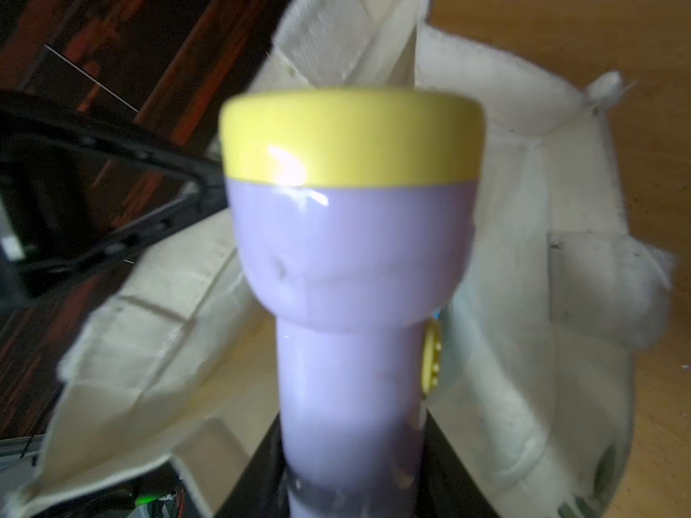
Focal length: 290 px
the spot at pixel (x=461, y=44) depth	0.097 m
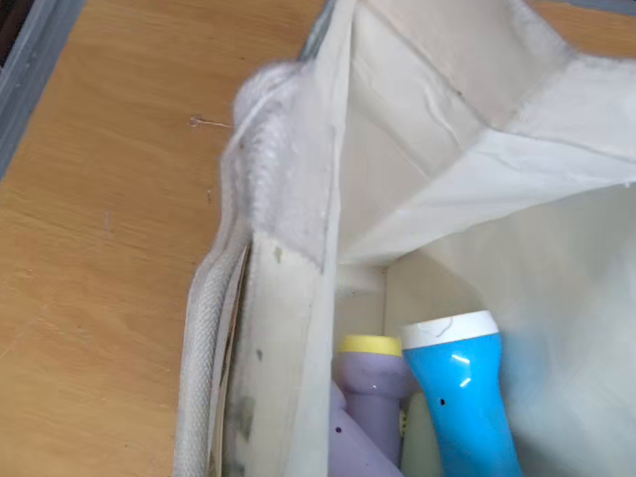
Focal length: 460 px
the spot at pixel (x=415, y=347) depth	0.237 m
